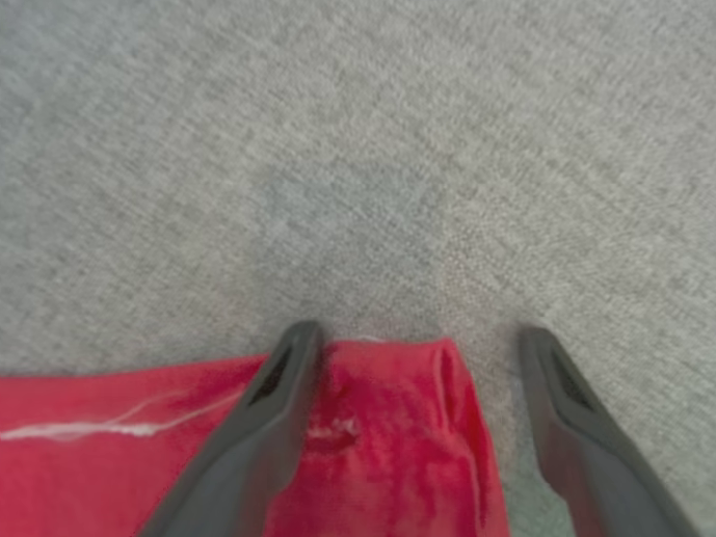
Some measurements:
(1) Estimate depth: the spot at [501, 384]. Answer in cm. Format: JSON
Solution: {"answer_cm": 9.6}
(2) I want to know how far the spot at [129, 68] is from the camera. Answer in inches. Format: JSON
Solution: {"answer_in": 3.8}
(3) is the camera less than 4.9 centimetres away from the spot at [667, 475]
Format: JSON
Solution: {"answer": false}
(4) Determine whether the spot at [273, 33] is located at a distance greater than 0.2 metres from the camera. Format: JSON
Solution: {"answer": false}
